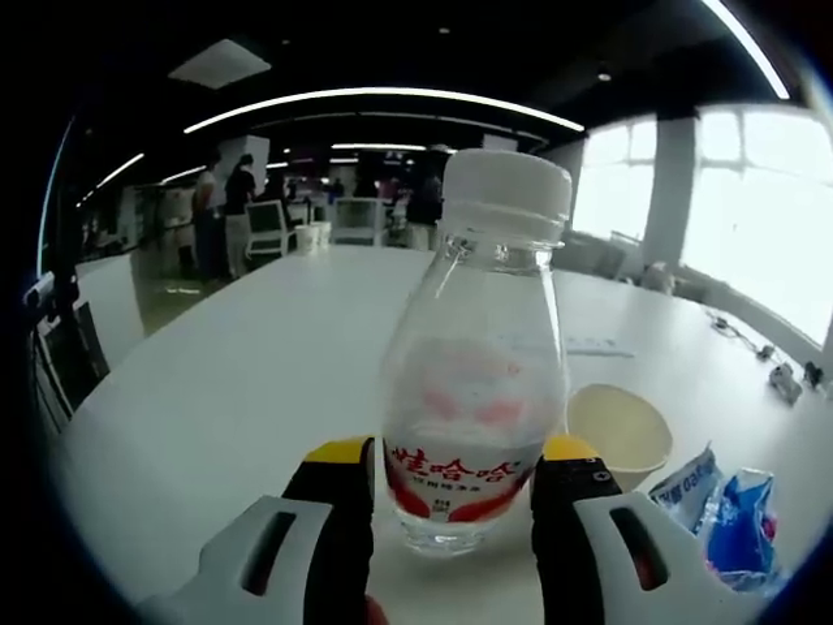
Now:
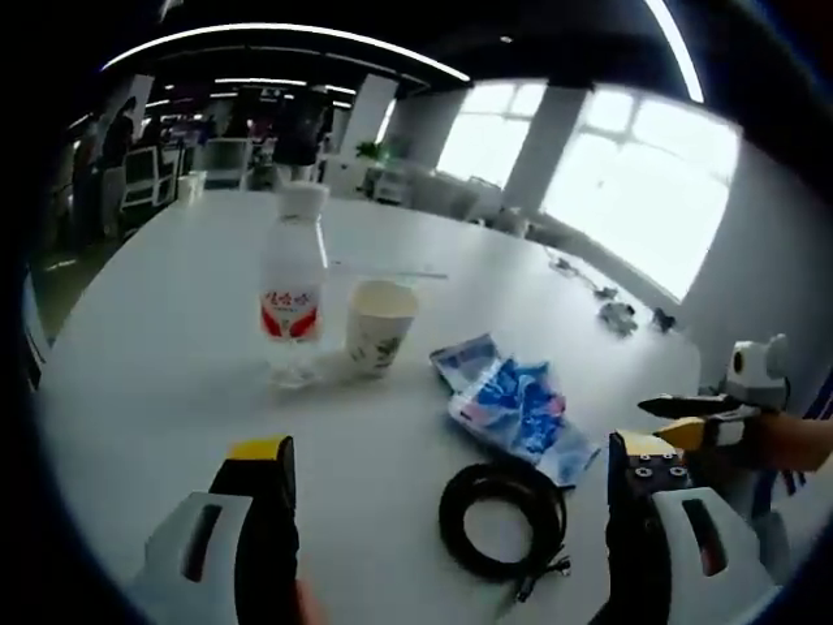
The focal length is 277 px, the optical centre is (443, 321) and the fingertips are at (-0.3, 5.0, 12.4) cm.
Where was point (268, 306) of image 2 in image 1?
[403, 473]
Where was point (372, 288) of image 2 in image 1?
[592, 399]
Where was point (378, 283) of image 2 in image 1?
[598, 389]
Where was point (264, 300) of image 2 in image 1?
[394, 458]
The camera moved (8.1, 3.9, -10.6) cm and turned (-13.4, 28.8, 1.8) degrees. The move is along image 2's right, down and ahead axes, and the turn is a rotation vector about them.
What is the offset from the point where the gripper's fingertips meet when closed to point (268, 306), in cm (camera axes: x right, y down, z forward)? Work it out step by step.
Match in image 1: (403, 473)
Lens distortion: too large to triangulate
Estimated depth ≈ 17.2 cm
Right of the camera ≈ -12.7 cm
Down from the camera ≈ -1.1 cm
From the fingertips = (right, down, depth) - fingertips = (-12.7, -1.1, 17.2) - (-0.3, 5.0, 12.4) = (-12.4, -6.1, 4.8) cm
Between the fingers? no
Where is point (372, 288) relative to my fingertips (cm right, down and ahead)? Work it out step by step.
Match in image 1: (592, 399)
Lens distortion: too large to triangulate
Estimated depth ≈ 27.5 cm
Right of the camera ≈ -7.2 cm
Down from the camera ≈ -3.4 cm
From the fingertips = (right, down, depth) - fingertips = (-7.2, -3.4, 27.5) - (-0.3, 5.0, 12.4) = (-6.9, -8.4, 15.1) cm
Between the fingers? no
